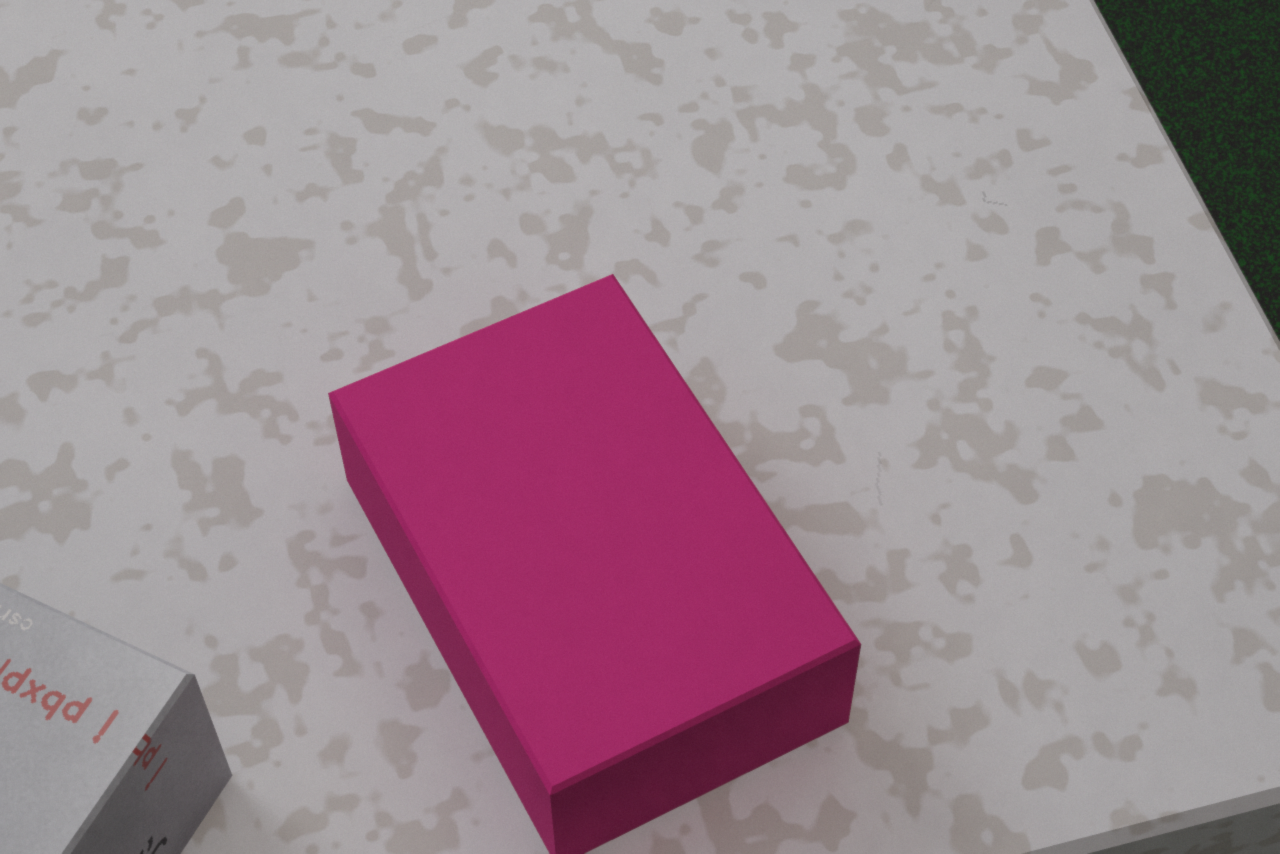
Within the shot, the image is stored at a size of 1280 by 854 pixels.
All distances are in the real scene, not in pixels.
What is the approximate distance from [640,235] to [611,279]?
44 mm

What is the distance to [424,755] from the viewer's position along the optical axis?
0.349m

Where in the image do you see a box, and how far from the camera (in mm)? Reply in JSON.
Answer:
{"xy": [593, 565], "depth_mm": 336}

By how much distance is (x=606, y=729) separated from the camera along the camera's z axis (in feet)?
1.051

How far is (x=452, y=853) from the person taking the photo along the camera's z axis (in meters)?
0.339

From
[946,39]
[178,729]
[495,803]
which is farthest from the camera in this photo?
[946,39]

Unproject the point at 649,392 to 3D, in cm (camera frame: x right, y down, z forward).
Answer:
(0.2, -0.6, 35.5)

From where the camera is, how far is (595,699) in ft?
1.060

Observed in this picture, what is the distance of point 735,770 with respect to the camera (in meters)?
0.343

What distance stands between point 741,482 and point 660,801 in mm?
52

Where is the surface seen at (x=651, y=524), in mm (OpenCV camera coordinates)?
(2, 15, 340)

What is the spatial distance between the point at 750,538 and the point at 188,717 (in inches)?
3.55

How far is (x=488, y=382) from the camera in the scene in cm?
35.6

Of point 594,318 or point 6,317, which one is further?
point 6,317

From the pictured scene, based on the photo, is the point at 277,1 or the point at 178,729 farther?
the point at 277,1

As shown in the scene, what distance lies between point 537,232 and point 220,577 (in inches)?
3.62

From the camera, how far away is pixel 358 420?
35.2 cm

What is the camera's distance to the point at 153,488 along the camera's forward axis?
1.241 feet
